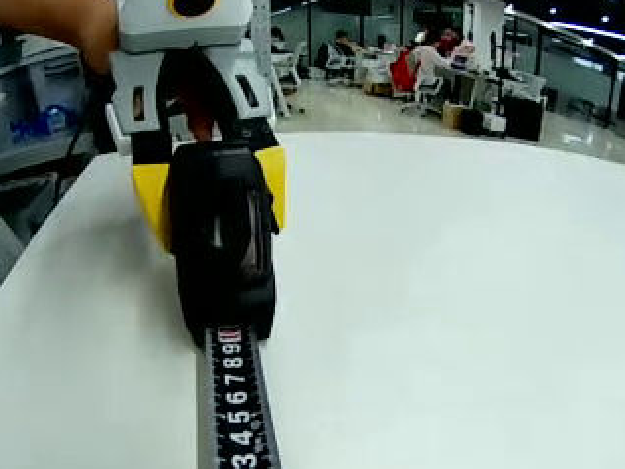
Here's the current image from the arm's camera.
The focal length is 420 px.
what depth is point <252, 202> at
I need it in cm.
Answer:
Close to 18.4 cm.
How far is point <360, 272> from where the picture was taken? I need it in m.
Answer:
The depth is 0.259 m.
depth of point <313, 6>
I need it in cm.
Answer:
Estimated at 570.1 cm.
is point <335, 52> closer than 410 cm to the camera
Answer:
No
